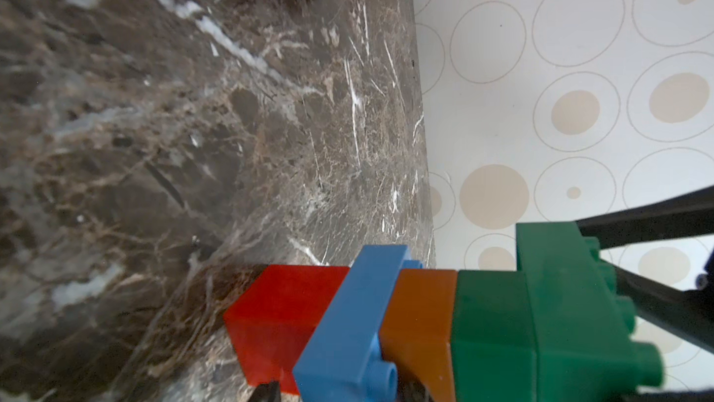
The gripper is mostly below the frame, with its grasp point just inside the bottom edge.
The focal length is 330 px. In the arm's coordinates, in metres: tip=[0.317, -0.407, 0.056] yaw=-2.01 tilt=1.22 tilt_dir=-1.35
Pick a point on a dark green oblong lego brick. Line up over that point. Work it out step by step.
Dark green oblong lego brick: pixel (494, 330)
Where the gripper would land: (337, 400)
Gap right in the image ≈ 0.005 m
Gap up in the image ≈ 0.020 m
Image right, in the arm's axes = (cos(yaw), sin(yaw)) = (cos(-2.01), sin(-2.01)) = (-0.425, -0.905)
Image up, in the arm's axes = (-sin(yaw), cos(yaw)) = (0.905, -0.425)
Move = gap right · image right + gap up · image up = 0.005 · (-0.425, -0.905) + 0.020 · (0.905, -0.425) = (0.016, -0.013) m
New position = tip + move = (0.317, -0.407) + (0.016, -0.013) = (0.333, -0.420) m
Distance to move = √(0.016² + (-0.013)²) = 0.021 m
Lined up already (within 0.02 m)? 0.021 ≥ 0.02, so no
